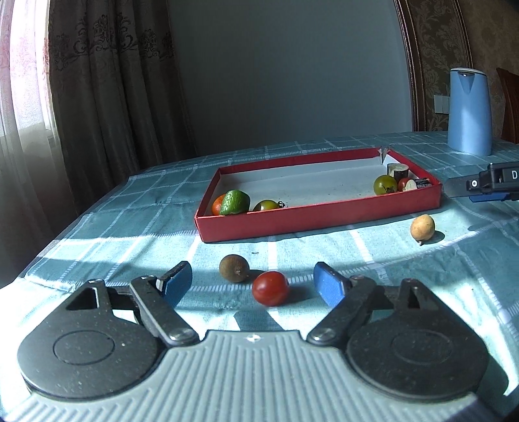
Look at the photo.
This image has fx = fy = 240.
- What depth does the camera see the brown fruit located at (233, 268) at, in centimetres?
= 20.0
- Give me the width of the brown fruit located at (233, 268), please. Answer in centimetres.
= 2.6
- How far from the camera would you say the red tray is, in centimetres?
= 35.5
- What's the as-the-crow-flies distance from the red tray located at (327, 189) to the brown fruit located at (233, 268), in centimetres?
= 21.6
